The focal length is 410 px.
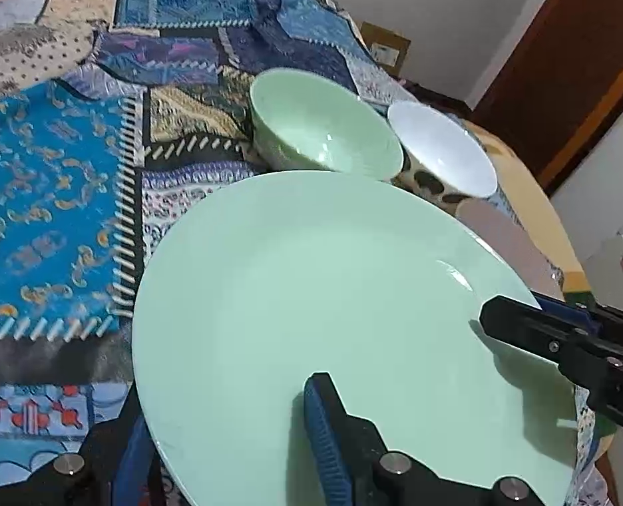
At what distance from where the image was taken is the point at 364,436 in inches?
3.47

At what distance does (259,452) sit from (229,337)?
0.122 ft

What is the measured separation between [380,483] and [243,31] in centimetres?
70.4

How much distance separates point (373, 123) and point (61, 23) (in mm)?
514

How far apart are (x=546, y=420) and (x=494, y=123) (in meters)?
2.439

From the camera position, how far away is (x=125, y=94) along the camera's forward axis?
336 millimetres

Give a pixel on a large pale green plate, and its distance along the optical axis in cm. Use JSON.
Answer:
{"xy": [327, 319], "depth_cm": 14.9}

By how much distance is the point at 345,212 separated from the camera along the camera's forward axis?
0.594 feet

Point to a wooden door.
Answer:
[588, 31]

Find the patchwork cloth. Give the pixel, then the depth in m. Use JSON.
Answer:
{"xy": [1, 212], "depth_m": 0.217}

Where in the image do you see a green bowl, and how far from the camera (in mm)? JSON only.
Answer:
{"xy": [321, 132], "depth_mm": 393}

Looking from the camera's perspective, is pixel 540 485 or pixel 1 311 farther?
pixel 1 311

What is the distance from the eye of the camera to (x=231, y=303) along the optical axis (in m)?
0.131

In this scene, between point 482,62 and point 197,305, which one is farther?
point 482,62

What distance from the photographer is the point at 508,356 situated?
6.82 inches

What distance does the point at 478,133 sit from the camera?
52.7 centimetres

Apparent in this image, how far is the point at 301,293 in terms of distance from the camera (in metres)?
0.150

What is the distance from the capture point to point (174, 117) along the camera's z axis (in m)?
0.341

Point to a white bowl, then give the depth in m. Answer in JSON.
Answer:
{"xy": [448, 159], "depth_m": 0.473}

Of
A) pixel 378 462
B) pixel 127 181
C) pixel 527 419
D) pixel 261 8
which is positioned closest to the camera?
pixel 378 462

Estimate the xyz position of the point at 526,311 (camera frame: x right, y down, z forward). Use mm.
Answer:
(96, 23, 161)

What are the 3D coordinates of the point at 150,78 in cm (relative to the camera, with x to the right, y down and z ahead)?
(-16.6, -19.4, 39.3)
